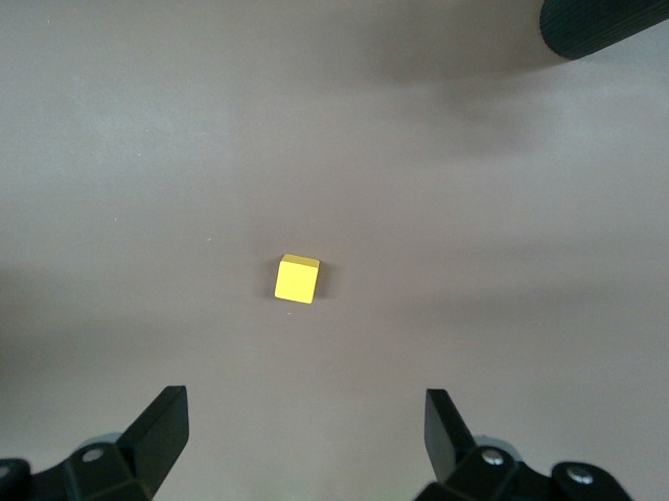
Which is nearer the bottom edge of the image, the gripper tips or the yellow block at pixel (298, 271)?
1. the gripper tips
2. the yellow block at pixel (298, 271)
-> 1.
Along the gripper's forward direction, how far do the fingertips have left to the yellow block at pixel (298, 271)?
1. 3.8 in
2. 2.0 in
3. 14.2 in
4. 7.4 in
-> 3.
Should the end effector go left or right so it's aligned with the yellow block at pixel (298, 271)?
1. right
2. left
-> 2.
